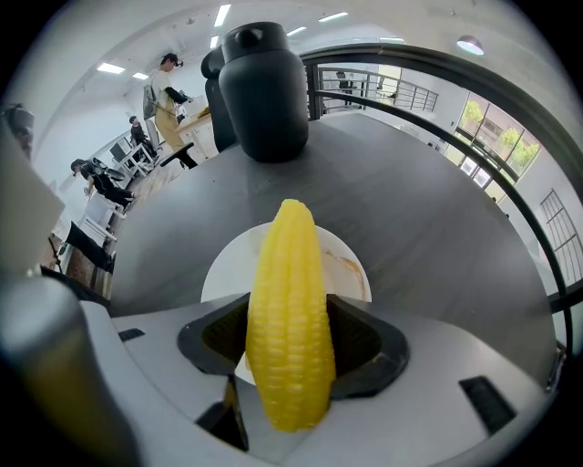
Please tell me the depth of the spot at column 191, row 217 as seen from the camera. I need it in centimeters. roughly 18.7 cm
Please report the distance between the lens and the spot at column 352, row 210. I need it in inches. roughly 6.3 in
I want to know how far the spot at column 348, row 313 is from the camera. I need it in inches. roughly 2.4 in
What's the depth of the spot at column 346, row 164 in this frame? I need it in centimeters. roughly 20.7 cm
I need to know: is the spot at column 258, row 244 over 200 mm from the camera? no
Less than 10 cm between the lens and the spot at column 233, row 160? no
